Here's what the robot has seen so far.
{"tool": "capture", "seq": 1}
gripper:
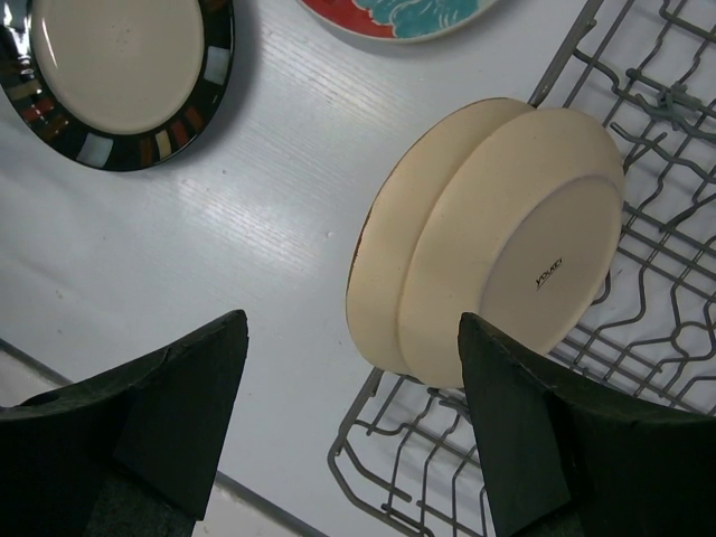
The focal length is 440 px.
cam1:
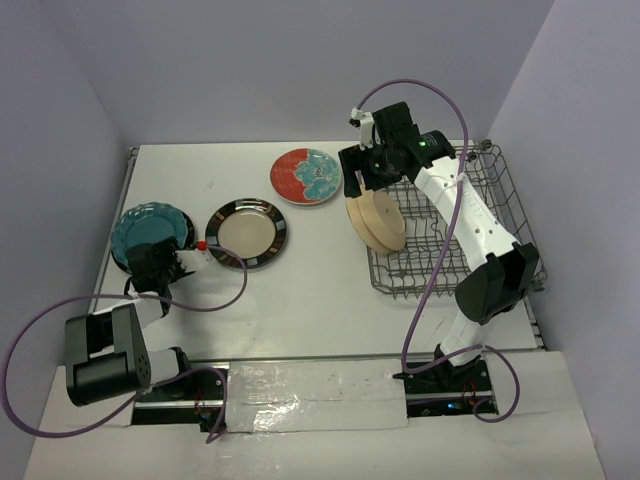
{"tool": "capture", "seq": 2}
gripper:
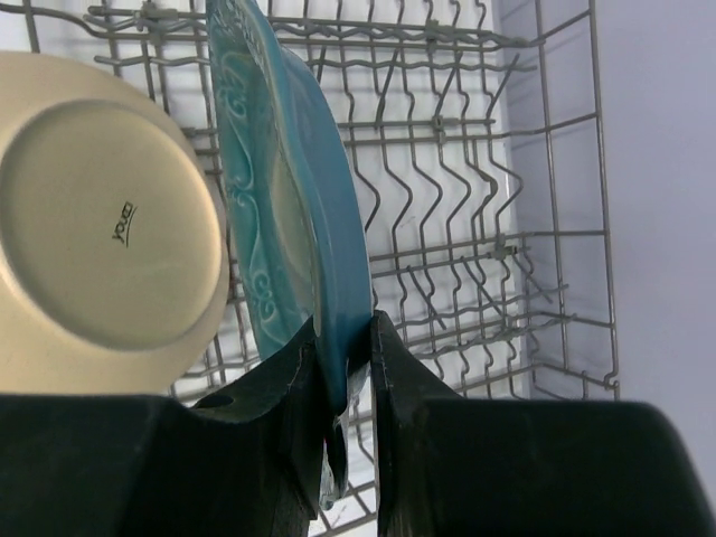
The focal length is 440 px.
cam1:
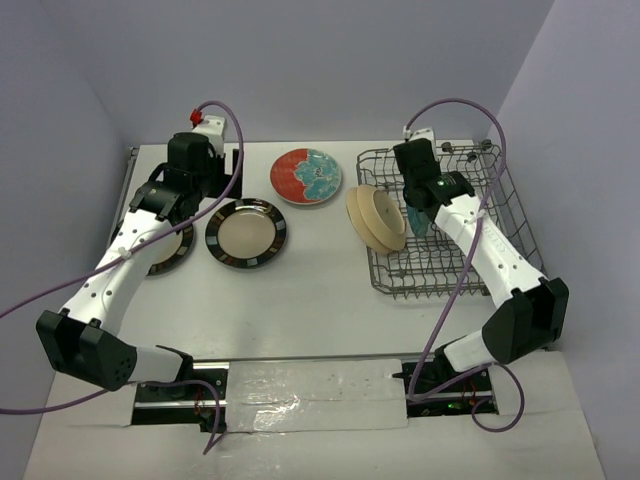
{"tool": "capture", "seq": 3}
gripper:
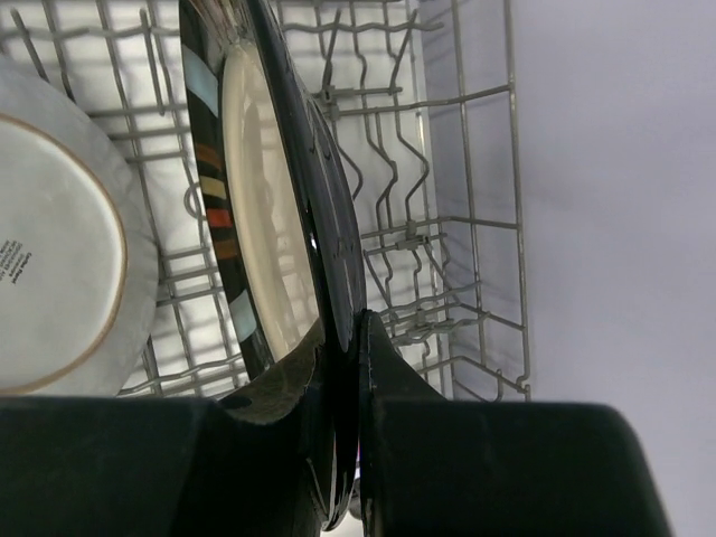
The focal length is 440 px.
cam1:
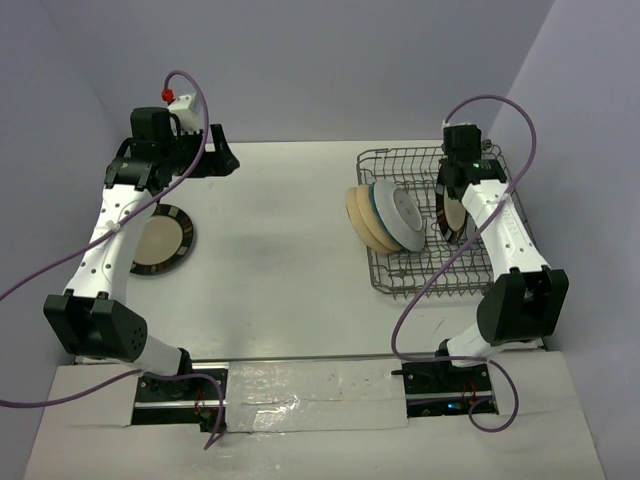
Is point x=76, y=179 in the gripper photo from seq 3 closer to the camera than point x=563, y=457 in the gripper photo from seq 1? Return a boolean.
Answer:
False
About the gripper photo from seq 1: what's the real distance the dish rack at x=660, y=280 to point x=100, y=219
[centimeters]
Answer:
~49.5cm
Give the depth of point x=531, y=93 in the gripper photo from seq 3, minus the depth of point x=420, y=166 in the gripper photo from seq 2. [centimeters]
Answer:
-9.3cm
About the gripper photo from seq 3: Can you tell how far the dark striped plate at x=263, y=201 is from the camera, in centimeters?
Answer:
~22.8cm
